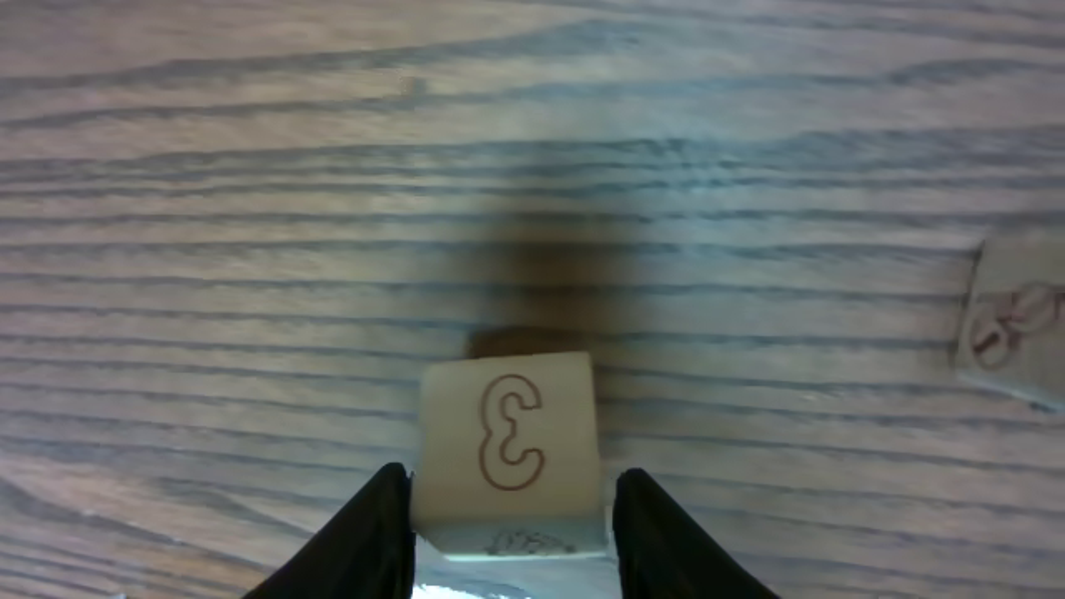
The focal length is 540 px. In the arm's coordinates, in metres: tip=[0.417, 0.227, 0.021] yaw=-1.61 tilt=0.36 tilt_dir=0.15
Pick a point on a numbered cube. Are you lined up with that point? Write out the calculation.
Numbered cube: at (506, 436)
Spot straight below the gripper: (526, 495)
Offset right in the image ≈ -0.003 m
Offset up in the image ≈ 0.014 m
Image right, in the arm's axes = (cos(yaw), sin(yaw)) = (cos(-1.61), sin(-1.61)) = (-0.039, -0.999)
Image up, in the arm's axes = (-sin(yaw), cos(yaw)) = (0.999, -0.039)
Move = offset right * image right + offset up * image up = -0.003 * (-0.039, -0.999) + 0.014 * (0.999, -0.039) = (0.014, 0.002) m
Goal = tip + move = (0.417, 0.227) + (0.014, 0.002) = (0.431, 0.229) m
Length of the move = sqrt(0.014^2 + 0.002^2) = 0.014 m
Lined up (within 0.02 m)? 0.014 < 0.02, so yes
